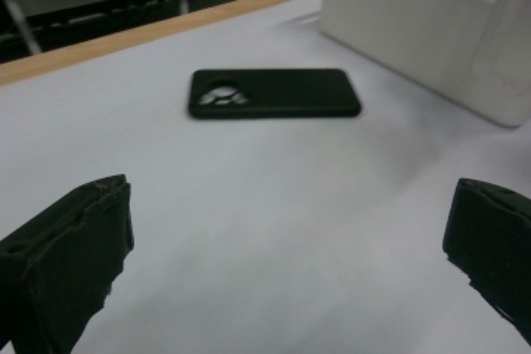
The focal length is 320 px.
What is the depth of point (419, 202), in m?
0.24
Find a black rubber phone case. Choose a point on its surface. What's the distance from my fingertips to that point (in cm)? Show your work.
Where the fingertips would meet: pixel (285, 198), depth ≈ 11.4 cm
Black rubber phone case: pixel (258, 92), depth ≈ 30.9 cm
Forward = object depth − fingertip depth = 30.9 − 11.4 = 19.5 cm
Right of the fingertips ≈ -0.9 cm
Down from the fingertips ≈ -9.0 cm
Straight-line distance = √(forward² + right² + down²) = √(19.5² + (-0.9)² + (-9.0)²) = 21.5 cm
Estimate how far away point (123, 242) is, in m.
0.08
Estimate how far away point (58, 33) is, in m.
1.78
